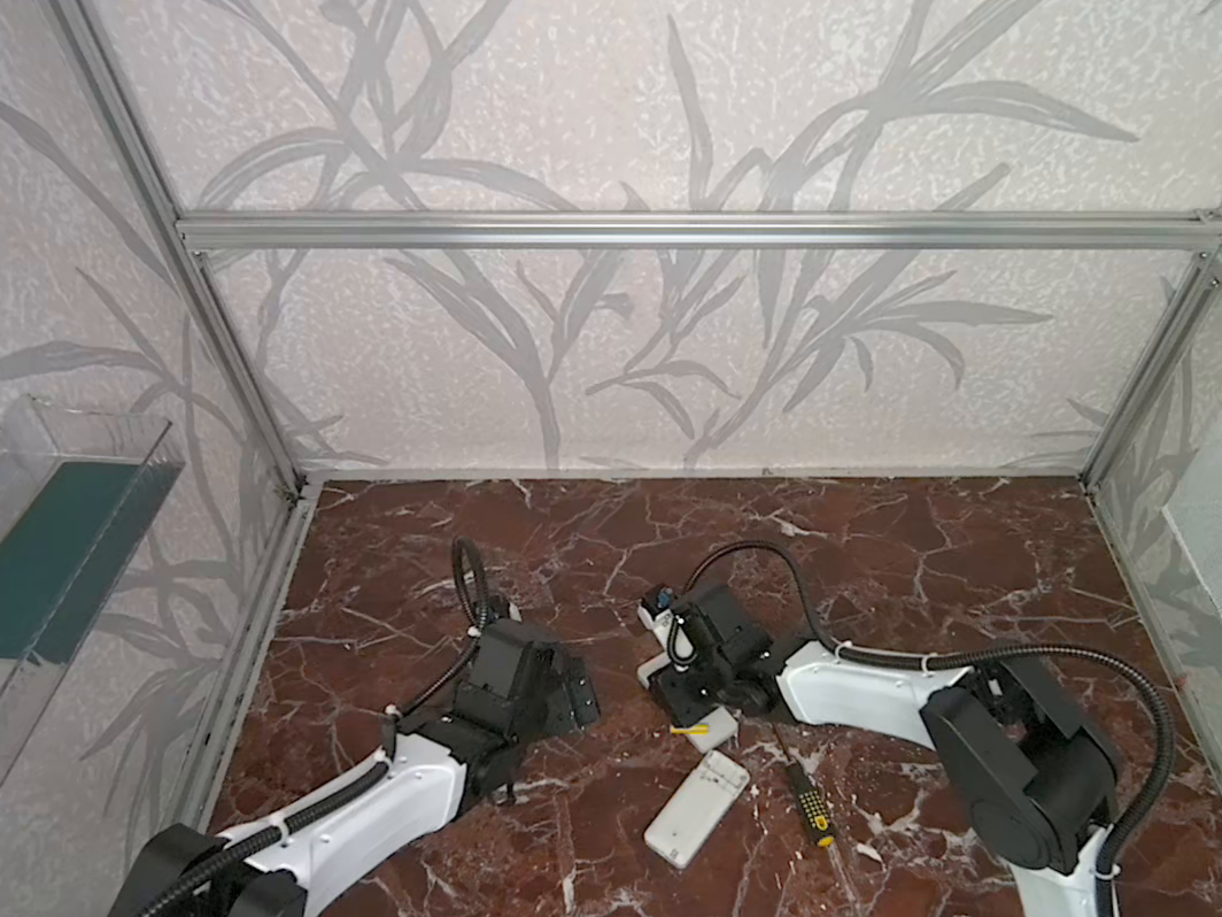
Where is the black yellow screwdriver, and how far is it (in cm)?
(818, 814), 89.6 cm
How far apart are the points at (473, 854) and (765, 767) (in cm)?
33.2
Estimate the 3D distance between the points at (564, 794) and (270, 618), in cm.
48.0
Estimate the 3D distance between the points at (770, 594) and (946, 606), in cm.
23.2
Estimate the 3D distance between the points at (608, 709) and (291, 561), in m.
0.513
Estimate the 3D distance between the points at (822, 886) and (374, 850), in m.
0.505
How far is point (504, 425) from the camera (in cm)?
123.3
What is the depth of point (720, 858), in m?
0.892
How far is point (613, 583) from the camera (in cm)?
113.2
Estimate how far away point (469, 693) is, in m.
0.701
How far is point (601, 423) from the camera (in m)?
1.229
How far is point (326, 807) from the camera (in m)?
0.523
